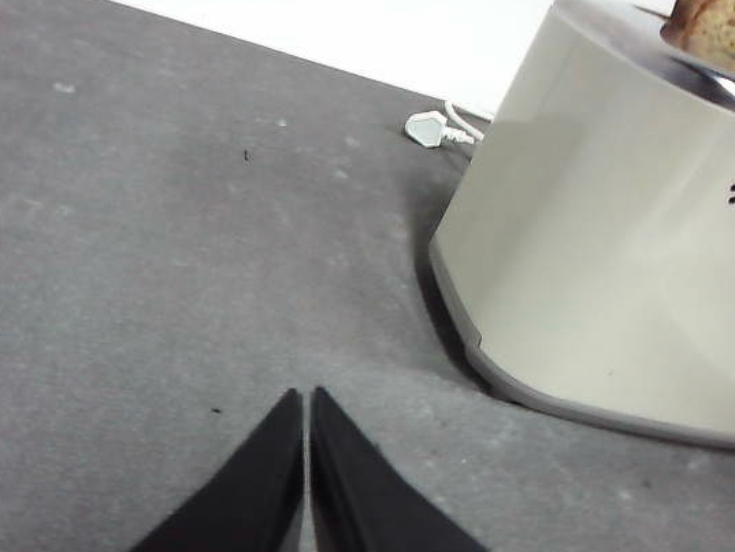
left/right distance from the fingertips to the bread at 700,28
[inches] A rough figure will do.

Best guess: 7 in right.

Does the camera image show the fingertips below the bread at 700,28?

Yes.

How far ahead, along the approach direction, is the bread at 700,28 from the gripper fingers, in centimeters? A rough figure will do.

Around 22 cm forward.

